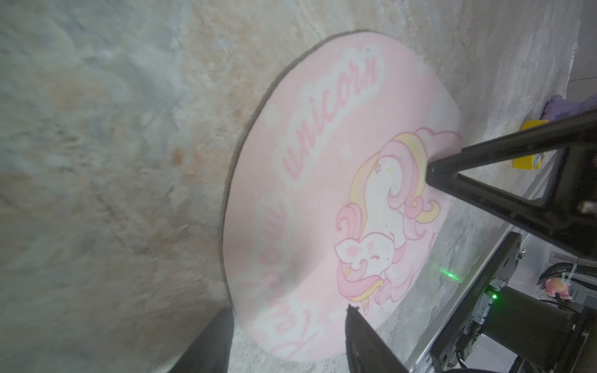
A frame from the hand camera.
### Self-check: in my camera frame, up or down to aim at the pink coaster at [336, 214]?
Up.

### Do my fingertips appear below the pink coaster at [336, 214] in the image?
Yes.

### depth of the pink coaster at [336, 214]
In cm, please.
11 cm.

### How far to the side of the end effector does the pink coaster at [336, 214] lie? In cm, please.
Right by 2 cm.

